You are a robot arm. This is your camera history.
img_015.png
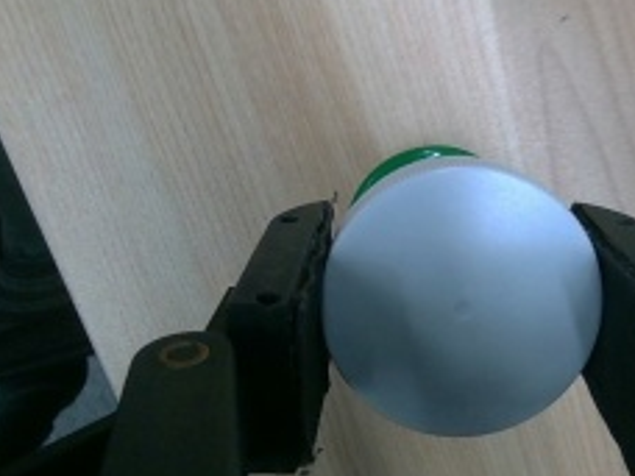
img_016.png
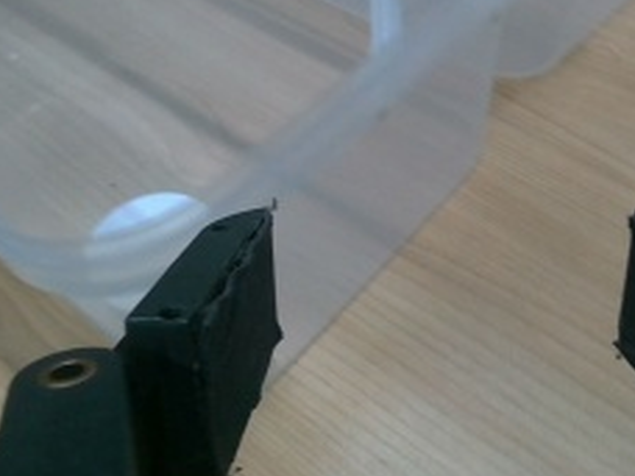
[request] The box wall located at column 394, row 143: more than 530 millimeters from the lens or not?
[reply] nope
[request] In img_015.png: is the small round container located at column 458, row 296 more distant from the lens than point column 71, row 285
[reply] nope
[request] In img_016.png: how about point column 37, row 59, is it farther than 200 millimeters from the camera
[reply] yep
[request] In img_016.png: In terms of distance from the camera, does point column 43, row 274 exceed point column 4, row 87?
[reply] nope
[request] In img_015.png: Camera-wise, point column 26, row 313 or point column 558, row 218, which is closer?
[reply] point column 558, row 218
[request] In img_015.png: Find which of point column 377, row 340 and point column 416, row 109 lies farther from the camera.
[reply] point column 416, row 109
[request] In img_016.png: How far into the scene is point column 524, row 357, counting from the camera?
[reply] 208 millimeters
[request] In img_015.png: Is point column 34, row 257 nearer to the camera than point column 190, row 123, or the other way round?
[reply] point column 190, row 123
